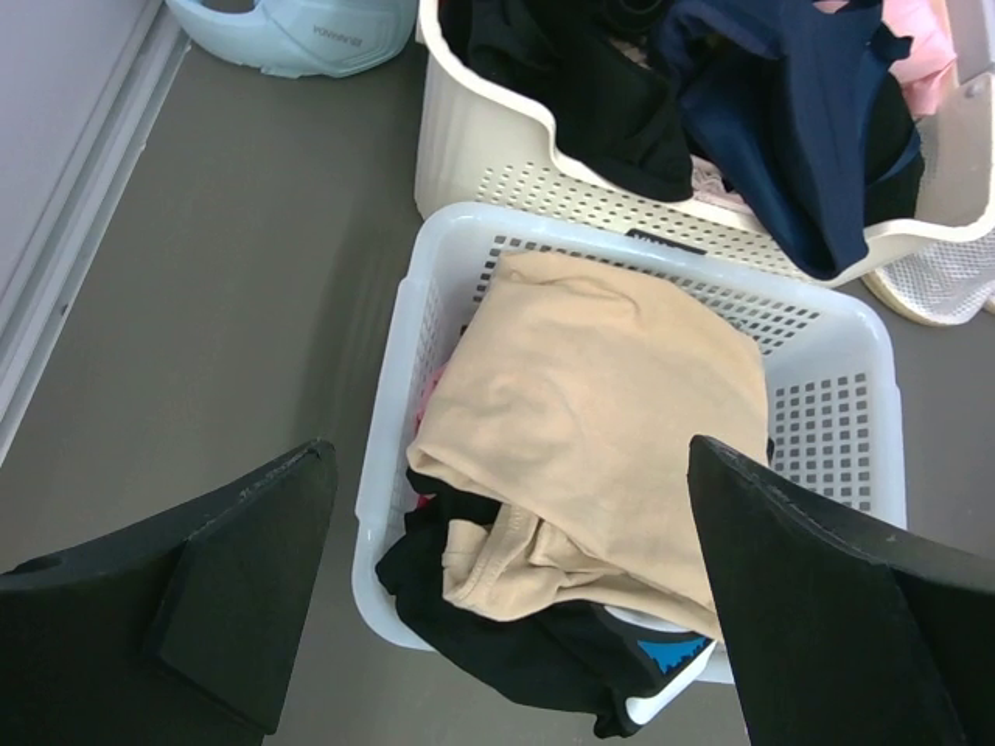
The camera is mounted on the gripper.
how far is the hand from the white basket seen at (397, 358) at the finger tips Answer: 213 mm away.
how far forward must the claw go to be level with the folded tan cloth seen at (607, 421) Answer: 136 mm ahead.
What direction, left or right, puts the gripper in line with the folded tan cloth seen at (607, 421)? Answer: Right, no doubt.
